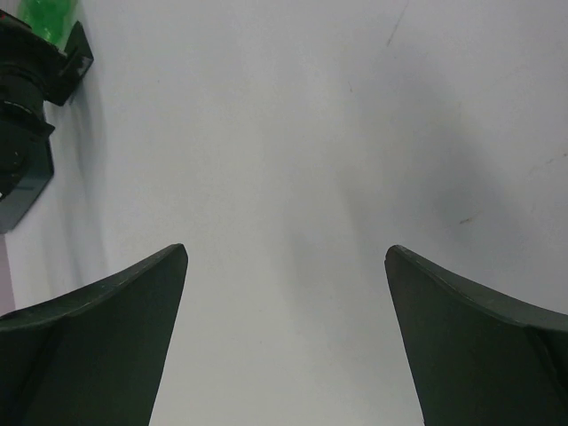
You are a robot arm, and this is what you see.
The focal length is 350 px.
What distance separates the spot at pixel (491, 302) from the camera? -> The depth is 9cm.
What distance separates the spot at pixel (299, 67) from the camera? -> The depth is 28cm.
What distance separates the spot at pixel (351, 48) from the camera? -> The depth is 26cm.
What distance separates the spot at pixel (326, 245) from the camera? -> The depth is 27cm.
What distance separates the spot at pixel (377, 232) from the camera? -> The depth is 24cm.
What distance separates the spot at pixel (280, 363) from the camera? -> The depth is 30cm.
